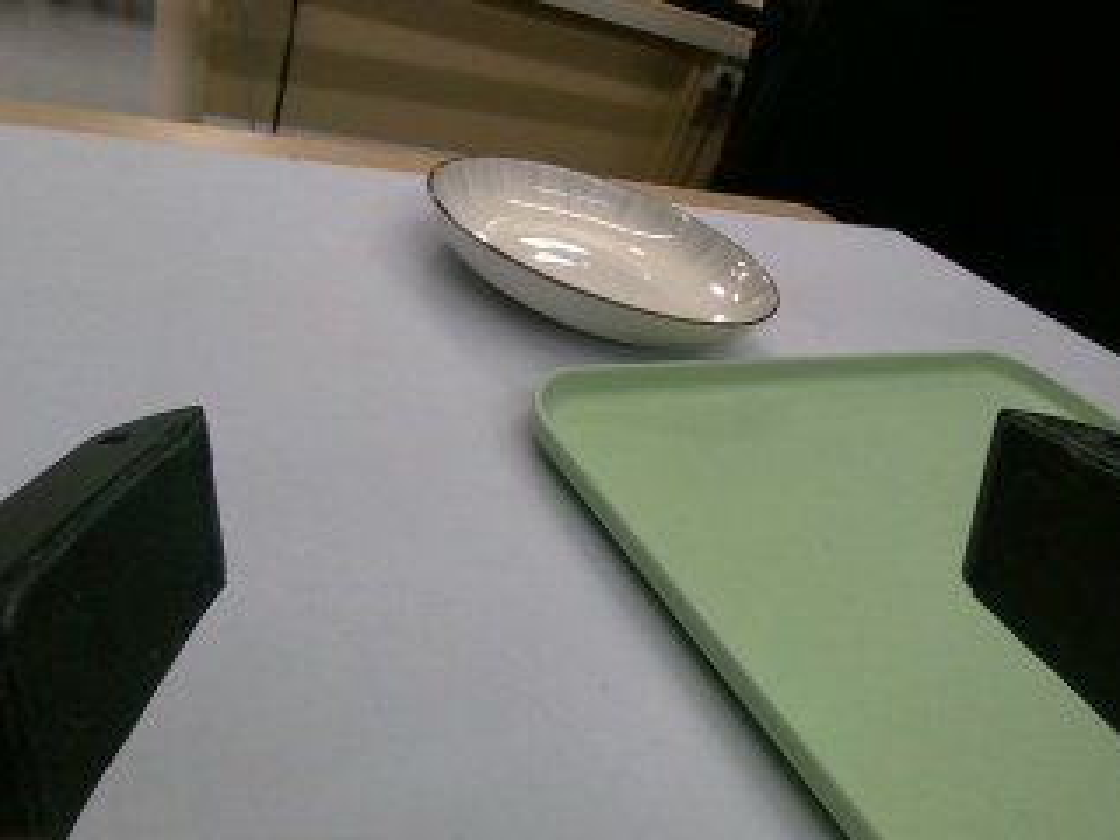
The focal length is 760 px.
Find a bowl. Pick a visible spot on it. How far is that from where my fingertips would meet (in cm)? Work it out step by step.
Where the fingertips would meet: at (582, 433), depth ≈ 11.2 cm
Bowl: at (607, 246), depth ≈ 43.3 cm
Ahead = object depth - fingertip depth = 43.3 - 11.2 = 32.1 cm
Right of the fingertips ≈ 4.3 cm
Down from the fingertips ≈ -10.1 cm
Distance = sqrt(ahead^2 + right^2 + down^2) = sqrt(32.1^2 + 4.3^2 + (-10.1)^2) = 33.9 cm
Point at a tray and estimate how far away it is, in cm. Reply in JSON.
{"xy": [824, 526], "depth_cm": 27.5}
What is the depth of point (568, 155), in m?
1.92
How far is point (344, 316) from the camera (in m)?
0.30
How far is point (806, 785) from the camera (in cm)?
18.6
